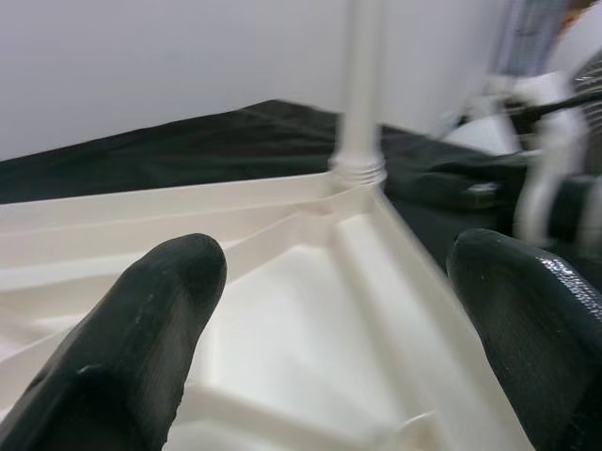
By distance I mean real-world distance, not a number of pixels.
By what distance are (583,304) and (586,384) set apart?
12 millimetres

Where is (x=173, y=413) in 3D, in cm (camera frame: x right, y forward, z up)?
(-2.5, 7.3, -3.6)

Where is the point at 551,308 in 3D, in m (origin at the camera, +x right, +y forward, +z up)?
(0.043, 0.066, -0.014)

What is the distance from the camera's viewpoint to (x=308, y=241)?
0.30 m

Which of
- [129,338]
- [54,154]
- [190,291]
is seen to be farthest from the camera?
[54,154]

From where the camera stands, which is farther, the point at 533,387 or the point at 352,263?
the point at 352,263

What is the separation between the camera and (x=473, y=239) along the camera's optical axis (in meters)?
0.09

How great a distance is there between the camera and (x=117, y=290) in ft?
0.22

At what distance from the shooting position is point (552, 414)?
0.215 feet

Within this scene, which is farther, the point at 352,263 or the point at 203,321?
the point at 352,263

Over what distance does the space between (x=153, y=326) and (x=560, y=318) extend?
6.7cm

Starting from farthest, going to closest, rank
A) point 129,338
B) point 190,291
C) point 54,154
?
point 54,154, point 190,291, point 129,338

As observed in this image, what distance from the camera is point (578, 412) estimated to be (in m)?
0.06

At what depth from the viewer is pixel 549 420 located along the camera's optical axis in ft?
0.22

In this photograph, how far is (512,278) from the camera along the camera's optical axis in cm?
7.6

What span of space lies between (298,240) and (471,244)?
0.21m

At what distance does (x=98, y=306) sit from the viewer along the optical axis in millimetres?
64

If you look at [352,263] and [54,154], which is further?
[54,154]

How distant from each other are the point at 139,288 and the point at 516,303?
2.76 inches

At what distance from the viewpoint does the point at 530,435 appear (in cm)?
7.2

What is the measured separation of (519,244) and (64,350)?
8.6 cm

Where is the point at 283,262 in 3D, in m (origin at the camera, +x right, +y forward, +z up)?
(-0.015, 0.279, -0.027)

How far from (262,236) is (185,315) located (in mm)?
203
